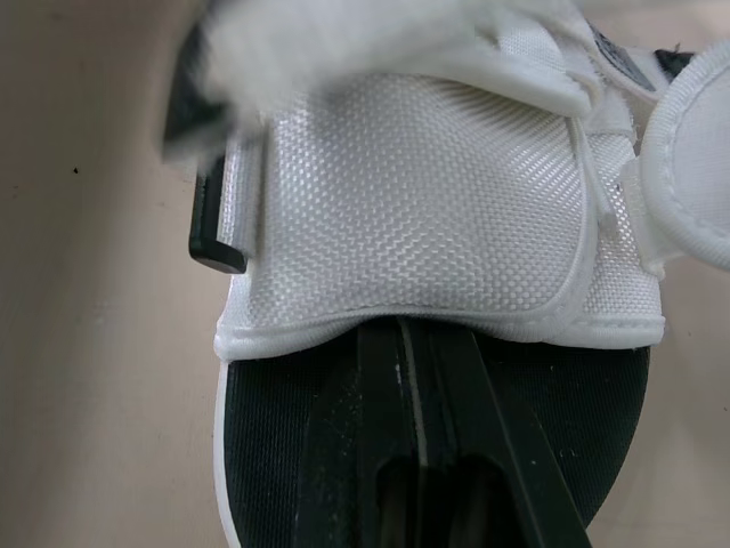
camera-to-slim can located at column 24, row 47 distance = not found
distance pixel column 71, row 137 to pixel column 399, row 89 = 11.3 centimeters
